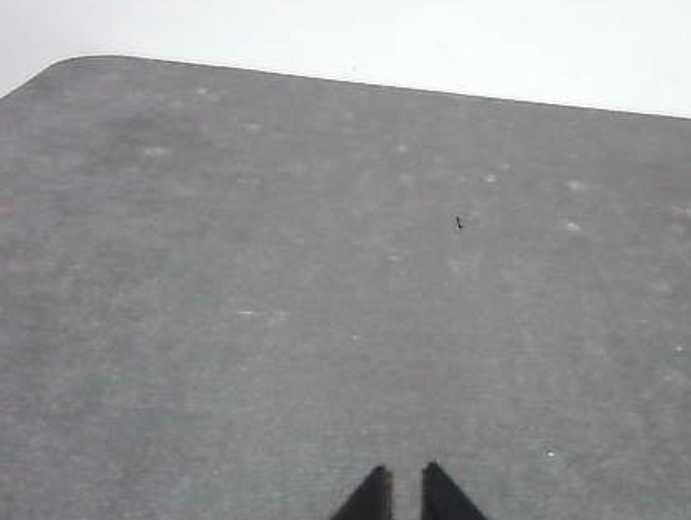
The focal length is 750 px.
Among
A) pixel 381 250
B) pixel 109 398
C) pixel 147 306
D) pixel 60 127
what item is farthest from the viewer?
pixel 60 127

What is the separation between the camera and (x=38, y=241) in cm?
42.0

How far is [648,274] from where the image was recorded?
17.26 inches

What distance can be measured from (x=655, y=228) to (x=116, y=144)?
1.236 ft

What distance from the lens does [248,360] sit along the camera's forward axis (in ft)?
1.114

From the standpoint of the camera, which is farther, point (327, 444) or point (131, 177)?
point (131, 177)

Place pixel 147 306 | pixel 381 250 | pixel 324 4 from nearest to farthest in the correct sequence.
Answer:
pixel 147 306 → pixel 381 250 → pixel 324 4

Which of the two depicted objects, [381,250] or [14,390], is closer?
[14,390]

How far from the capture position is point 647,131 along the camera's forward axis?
67.1 cm

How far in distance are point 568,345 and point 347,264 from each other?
13.0 cm

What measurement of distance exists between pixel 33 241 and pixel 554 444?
0.958ft

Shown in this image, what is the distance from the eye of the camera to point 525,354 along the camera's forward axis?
357mm

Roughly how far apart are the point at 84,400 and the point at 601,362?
234mm

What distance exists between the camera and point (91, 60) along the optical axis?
71.4 centimetres

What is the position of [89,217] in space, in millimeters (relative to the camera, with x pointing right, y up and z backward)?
(-146, 24, -450)

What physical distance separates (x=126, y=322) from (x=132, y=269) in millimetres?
48

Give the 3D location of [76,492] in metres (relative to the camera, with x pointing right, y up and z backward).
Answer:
(-0.094, -0.082, -0.268)

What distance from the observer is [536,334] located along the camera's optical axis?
0.374m

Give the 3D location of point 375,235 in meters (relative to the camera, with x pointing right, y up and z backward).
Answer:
(0.018, 0.015, -0.456)

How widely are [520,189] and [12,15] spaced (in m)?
0.487

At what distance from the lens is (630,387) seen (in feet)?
1.113

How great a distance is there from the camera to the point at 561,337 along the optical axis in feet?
1.222

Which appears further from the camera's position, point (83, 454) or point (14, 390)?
point (14, 390)
